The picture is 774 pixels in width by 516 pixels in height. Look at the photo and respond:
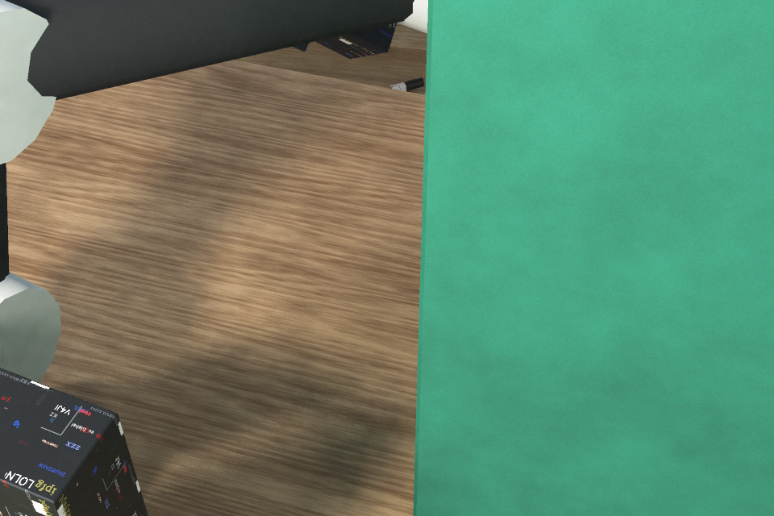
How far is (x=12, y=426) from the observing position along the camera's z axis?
0.605 metres

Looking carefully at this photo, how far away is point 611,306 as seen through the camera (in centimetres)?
49.3

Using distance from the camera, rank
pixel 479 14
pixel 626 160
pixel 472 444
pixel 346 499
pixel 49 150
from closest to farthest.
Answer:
pixel 479 14
pixel 626 160
pixel 472 444
pixel 346 499
pixel 49 150

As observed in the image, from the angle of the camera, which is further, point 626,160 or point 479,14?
point 626,160

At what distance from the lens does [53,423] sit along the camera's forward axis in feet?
1.988

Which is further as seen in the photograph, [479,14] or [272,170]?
[272,170]

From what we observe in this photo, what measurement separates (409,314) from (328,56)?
4.484 feet

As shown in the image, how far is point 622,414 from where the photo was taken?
1.787 feet

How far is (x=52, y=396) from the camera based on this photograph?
0.617 meters

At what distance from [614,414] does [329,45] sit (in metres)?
0.617

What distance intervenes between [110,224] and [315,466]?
332mm

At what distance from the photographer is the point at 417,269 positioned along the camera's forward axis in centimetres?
108.0

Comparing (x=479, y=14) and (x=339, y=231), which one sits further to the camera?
(x=339, y=231)

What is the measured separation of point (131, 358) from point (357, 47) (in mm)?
336

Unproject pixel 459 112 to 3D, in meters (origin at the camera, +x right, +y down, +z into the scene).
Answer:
(0.026, -0.053, 0.437)

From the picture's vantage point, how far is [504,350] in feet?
1.748

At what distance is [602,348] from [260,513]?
470 millimetres

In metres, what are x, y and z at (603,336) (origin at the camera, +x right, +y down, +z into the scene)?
(0.092, 0.033, 0.508)

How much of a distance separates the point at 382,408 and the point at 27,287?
0.328 metres

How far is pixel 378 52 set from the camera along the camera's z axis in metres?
1.059

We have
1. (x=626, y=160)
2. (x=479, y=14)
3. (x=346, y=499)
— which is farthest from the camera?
(x=346, y=499)

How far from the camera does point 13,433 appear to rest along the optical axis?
60.2 cm

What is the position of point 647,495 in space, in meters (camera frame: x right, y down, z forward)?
(0.128, 0.117, 0.588)
